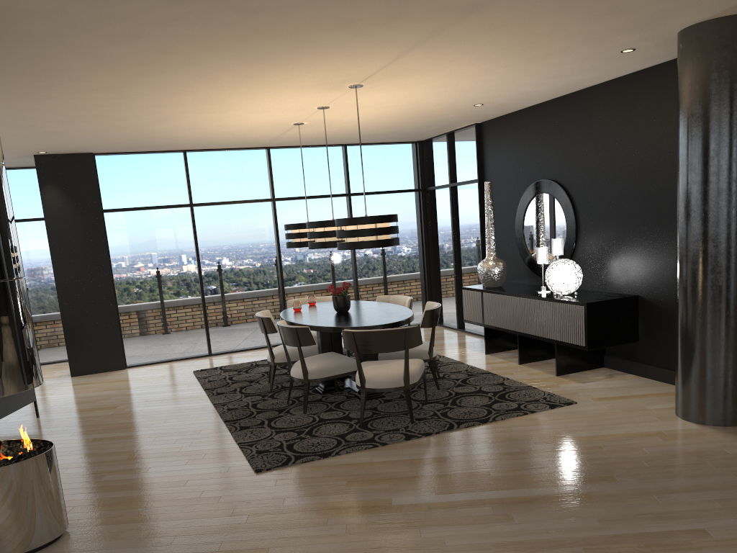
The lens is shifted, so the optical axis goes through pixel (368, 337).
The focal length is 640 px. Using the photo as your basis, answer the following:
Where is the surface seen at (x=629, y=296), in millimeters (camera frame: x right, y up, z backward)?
(2407, 379, -5862)

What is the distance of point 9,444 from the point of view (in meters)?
3.48

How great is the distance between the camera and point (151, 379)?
24.9 ft

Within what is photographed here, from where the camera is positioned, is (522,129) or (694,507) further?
(522,129)

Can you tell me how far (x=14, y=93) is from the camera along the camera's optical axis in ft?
14.9

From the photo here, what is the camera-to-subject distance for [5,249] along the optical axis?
3.28m

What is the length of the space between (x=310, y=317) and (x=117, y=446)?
208cm

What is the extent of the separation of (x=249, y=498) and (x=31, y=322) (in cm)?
162

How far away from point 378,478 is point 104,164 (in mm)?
5972

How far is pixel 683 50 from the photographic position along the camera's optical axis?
4.30 meters

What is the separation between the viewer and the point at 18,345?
335 cm

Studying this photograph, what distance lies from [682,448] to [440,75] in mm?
3322

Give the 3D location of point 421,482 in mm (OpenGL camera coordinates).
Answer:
(333, -910, -3997)

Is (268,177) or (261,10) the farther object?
(268,177)

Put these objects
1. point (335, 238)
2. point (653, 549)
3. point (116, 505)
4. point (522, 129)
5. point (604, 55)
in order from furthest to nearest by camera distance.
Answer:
point (522, 129) → point (335, 238) → point (604, 55) → point (116, 505) → point (653, 549)

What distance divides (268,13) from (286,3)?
160mm

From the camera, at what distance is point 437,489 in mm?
3862

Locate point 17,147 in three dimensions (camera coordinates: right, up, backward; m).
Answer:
(-3.83, 2.07, -6.93)

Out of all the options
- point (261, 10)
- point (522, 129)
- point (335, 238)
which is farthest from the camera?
point (522, 129)

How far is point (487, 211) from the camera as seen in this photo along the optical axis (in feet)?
24.0

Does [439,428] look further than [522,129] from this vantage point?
No

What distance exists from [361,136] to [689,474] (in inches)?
238

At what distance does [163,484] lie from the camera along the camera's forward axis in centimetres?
431
